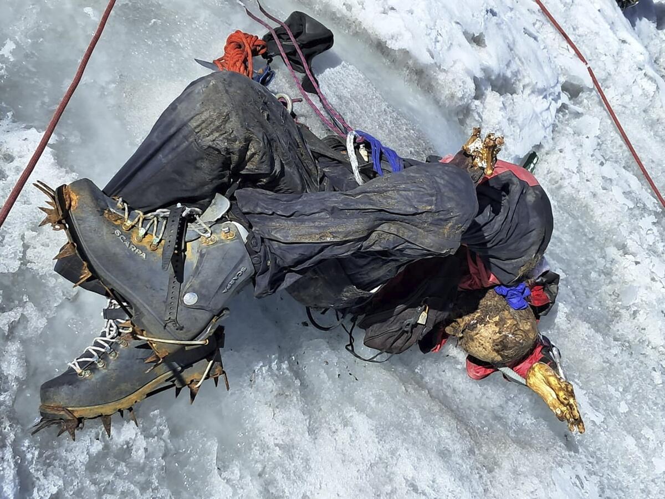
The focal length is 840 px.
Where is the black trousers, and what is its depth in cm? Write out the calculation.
Position in the image: (292, 192)
Edge pixels: (146, 138), (458, 247)
Apparent size = √((458 - 146)² + (247 - 138)²) = 330 px
Real size ≈ 51.8 cm
Distance from the camera = focal length × real size / apparent size = 840 × 51.8 / 330 = 131.9 cm
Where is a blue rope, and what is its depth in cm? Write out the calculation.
Position in the image: (385, 152)
Edge pixels: (356, 130), (400, 171)
Apparent size = √((400 - 356)² + (171 - 130)²) = 60 px
Real size ≈ 10.8 cm
Distance from the camera = focal length × real size / apparent size = 840 × 10.8 / 60 = 151.2 cm
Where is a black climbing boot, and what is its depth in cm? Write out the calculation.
Position in the image: (153, 260)
Edge pixels: (40, 187), (227, 300)
Apparent size = √((227 - 40)² + (300 - 187)²) = 218 px
Real size ≈ 33.2 cm
Distance from the camera = focal length × real size / apparent size = 840 × 33.2 / 218 = 127.9 cm
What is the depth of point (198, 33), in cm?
183.6
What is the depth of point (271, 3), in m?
1.964
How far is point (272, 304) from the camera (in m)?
1.606
